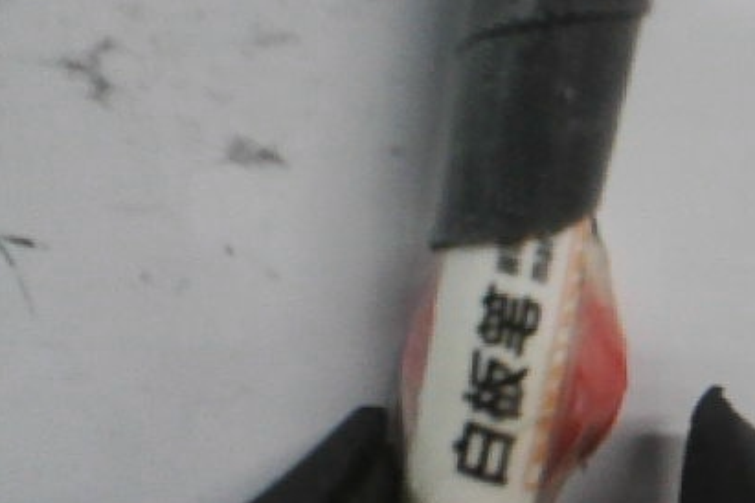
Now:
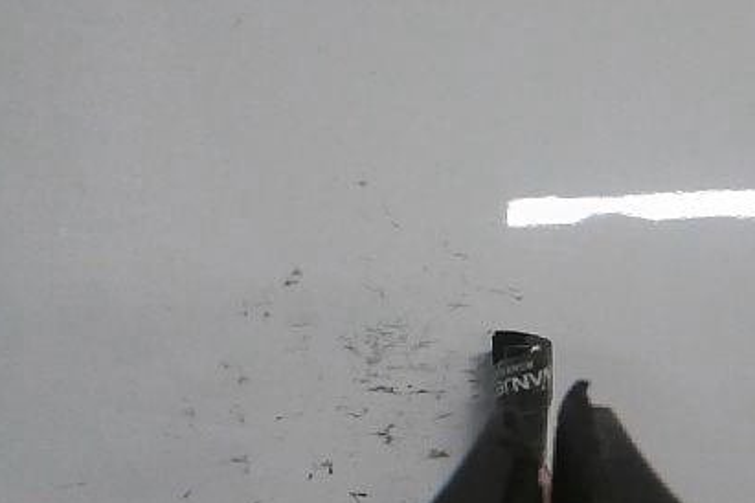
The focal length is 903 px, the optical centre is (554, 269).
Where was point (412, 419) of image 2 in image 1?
[174, 34]
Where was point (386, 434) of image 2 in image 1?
[92, 69]
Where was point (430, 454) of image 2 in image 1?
[231, 151]
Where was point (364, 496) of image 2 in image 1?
[28, 247]
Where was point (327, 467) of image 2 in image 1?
out of view
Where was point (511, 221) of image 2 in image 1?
out of view
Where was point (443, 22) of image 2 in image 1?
out of view
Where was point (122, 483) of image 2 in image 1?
out of view
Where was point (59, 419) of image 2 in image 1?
out of view
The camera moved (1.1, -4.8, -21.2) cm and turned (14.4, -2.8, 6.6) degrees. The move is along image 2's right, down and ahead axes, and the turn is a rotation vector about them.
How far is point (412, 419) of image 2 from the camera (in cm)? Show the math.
Same point in image 1: (174, 34)
Lens distortion: small
With the camera's turn undone = (174, 34) rotated by (-14.4, 2.8, -6.6) degrees = (224, 308)
Shift in x = 224 - 412 = -188 px
Pixels from centre = 224 - 554 = -330 px
Depth = (focal length * move right - pixels from centre * move ahead) / shift = (903 * 1.1 - (-330) * (-21.2)) / (-188) = (993.3 - 6996) / (-188) = -6002.7 / (-188) = 31.9 cm
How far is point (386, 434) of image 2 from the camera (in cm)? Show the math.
Same point in image 1: (92, 69)
Lens distortion: small
With the camera's turn undone = (92, 69) rotated by (-14.4, 2.8, -6.6) degrees = (147, 350)
Shift in x = 147 - 386 = -239 px
Pixels from centre = 147 - 554 = -407 px
Depth = (focal length * move right - pixels from centre * move ahead) / shift = (903 * 1.1 - (-407) * (-21.2)) / (-239) = (993.3 - 8628.4) / (-239) = -7635.1 / (-239) = 31.9 cm
